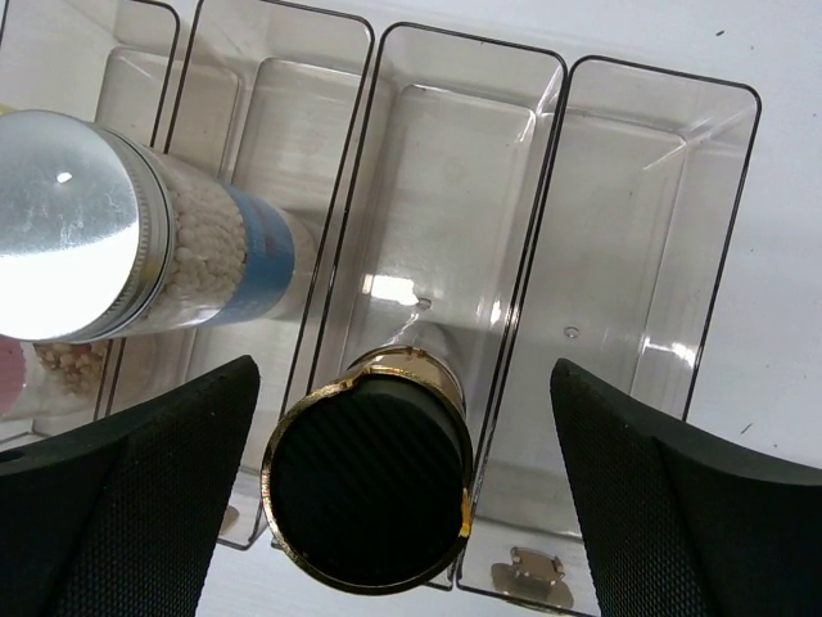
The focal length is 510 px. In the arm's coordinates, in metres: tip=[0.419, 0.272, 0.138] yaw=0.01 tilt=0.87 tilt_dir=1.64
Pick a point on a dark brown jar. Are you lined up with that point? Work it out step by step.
Dark brown jar: pixel (369, 486)
Where the gripper would land if lowered straight down: (402, 369)
Offset right in the image ≈ 0.000 m
Offset up in the image ≈ -0.017 m
Image right, in the arm's axes = (cos(yaw), sin(yaw)) = (cos(0.01), sin(0.01)) = (1.000, 0.010)
Image up, in the arm's axes = (-sin(yaw), cos(yaw)) = (-0.010, 1.000)
Move = offset right × image right + offset up × image up = 0.000 × (1.000, 0.010) + (-0.017) × (-0.010, 1.000) = (0.000, -0.017) m
Target = tip + move = (0.419, 0.272) + (0.000, -0.017) = (0.419, 0.255) m
Distance to move = √(0.000² + (-0.017)²) = 0.017 m
Lined up (within 0.02 m)? 0.017 < 0.02, so yes
